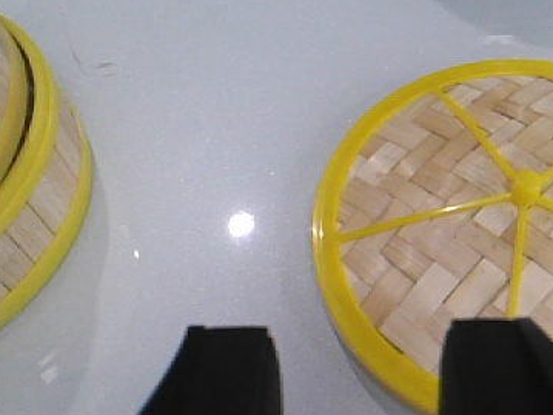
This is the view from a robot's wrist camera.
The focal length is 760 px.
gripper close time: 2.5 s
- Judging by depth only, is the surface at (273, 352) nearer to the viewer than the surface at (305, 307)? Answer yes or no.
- Yes
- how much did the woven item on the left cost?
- Can't tell its price from a photo.
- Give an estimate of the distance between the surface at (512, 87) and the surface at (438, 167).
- 0.077 meters
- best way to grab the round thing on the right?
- Grip it gently by the rim.
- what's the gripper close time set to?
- 2.5 s
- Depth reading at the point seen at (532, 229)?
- 0.361 meters
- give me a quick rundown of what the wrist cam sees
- A round woven piece with a yellow rim and yellow spokes lies on a shiny pale grey surface at the right. Part of a similar woven, yellow-rimmed item shows at the left edge. Two dark gripper tips poke in at the bottom, and a bright light reflects off the surface.
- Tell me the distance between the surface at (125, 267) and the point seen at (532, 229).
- 0.219 meters
